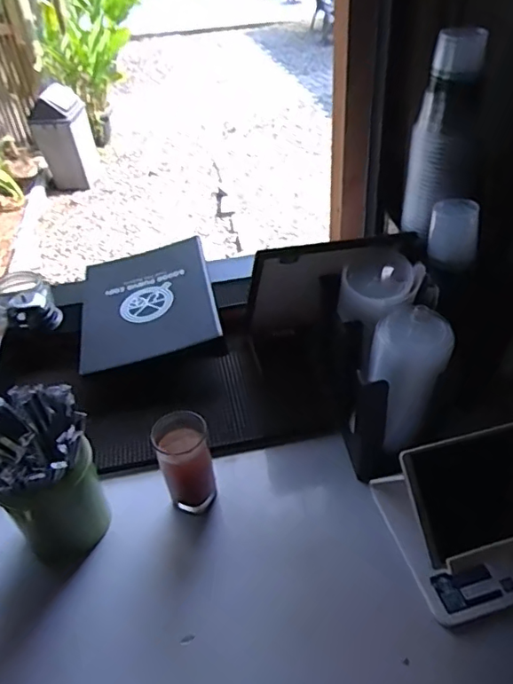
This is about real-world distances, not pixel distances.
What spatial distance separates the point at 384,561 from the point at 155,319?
0.534 metres

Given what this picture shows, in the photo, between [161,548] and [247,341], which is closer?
[161,548]

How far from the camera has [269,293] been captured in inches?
31.47

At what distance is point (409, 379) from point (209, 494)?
11.94 inches

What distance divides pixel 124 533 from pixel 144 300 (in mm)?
423

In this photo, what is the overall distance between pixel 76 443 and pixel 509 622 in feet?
1.710

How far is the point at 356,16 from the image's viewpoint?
2.411 ft

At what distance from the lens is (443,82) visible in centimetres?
66.6

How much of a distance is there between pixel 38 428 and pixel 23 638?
238 millimetres

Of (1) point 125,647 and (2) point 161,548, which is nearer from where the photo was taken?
(1) point 125,647

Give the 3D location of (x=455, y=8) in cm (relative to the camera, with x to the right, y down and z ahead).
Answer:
(25.4, -42.5, 69.4)

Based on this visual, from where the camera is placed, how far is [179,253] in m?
1.038

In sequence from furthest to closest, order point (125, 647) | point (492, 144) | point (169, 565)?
1. point (492, 144)
2. point (169, 565)
3. point (125, 647)

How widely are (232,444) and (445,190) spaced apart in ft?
1.531

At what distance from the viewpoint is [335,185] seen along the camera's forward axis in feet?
3.055

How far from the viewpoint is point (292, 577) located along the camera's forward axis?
0.654 metres

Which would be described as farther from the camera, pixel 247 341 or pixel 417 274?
pixel 247 341

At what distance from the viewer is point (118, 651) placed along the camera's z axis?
1.940 ft

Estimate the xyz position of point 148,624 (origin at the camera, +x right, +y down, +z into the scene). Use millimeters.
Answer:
(-123, 323, 612)

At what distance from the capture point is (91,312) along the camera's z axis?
0.976 meters

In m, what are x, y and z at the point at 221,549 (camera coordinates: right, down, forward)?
(-0.044, 0.265, 0.682)

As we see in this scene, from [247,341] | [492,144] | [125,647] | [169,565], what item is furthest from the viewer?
[247,341]

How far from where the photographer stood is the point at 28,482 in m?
0.556
